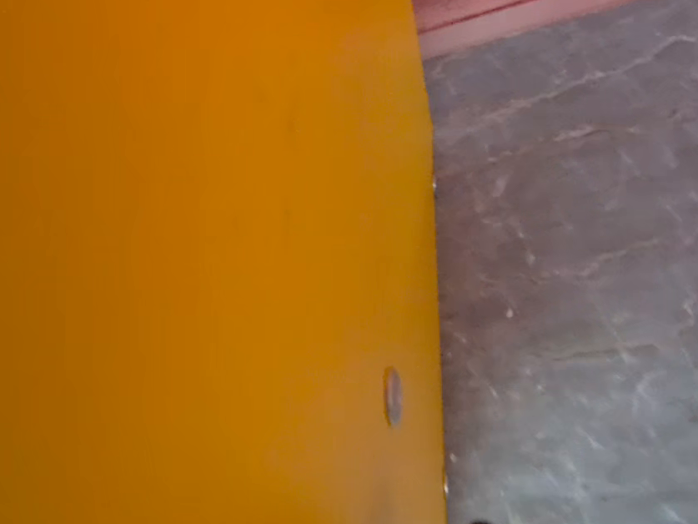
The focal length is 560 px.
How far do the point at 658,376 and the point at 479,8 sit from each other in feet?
0.686

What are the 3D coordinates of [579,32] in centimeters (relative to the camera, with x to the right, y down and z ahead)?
(10.7, -10.7, 31.7)

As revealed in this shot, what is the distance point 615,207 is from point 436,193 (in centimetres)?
7.1

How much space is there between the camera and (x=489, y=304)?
0.271 meters

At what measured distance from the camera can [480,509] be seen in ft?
0.791

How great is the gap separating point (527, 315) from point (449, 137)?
94mm

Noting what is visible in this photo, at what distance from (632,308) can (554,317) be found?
0.026 m

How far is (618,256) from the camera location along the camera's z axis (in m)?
0.270

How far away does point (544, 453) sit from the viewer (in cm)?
24.5

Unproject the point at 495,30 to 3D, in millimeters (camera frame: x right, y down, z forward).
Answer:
(75, -120, 342)

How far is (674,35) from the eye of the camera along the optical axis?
0.306m

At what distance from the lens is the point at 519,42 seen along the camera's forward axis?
1.058 feet

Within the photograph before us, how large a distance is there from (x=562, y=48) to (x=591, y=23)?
0.018 m

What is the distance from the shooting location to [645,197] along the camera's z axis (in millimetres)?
278

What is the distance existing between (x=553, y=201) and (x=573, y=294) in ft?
0.137

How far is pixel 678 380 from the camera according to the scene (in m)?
0.248

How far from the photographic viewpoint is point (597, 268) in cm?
27.0

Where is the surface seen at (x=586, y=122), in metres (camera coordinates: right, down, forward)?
(0.102, -0.061, 0.297)
